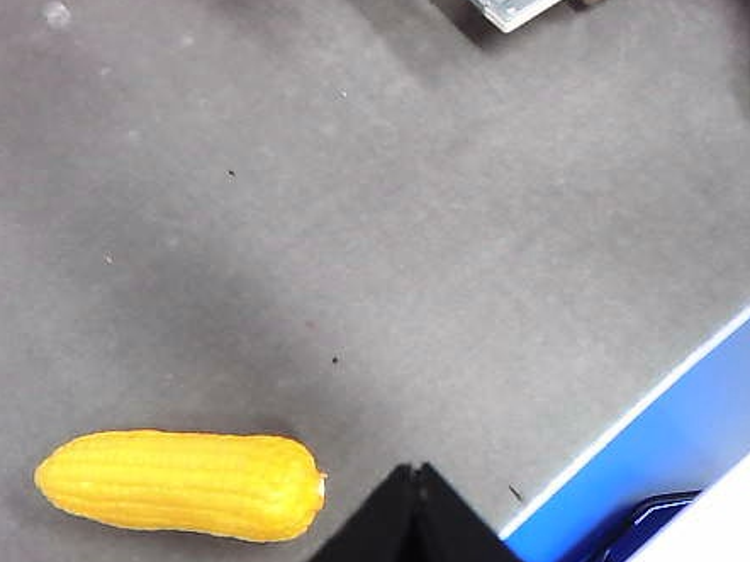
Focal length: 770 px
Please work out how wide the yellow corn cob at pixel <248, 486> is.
About 0.042 m
